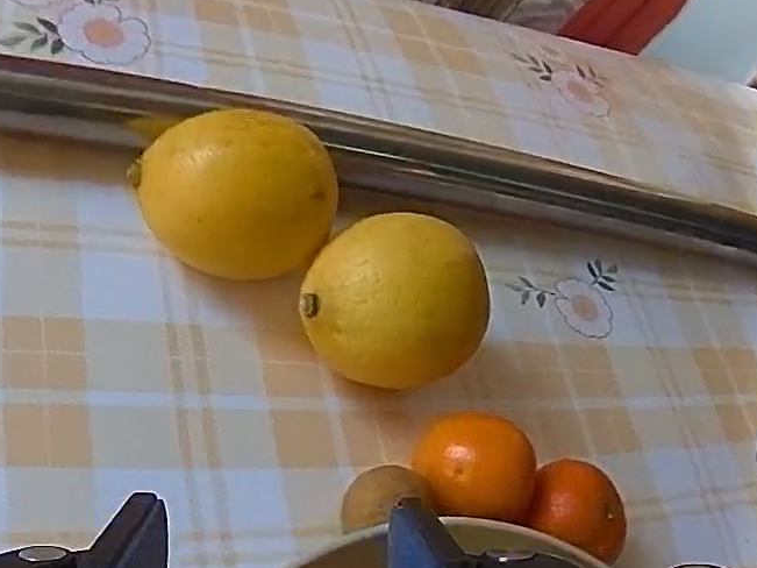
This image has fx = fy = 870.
If a text caption were centered exactly between the small orange at column 475, row 464 and the green-yellow fruit at column 235, row 191, on which side of the caption would the green-yellow fruit at column 235, row 191 be: right or left?
=> left
If you swept your gaze across the photo from one side edge to the other, which edge, right or left, should you start from to reach the green-yellow fruit at column 235, row 191 as early as possible?
=> left
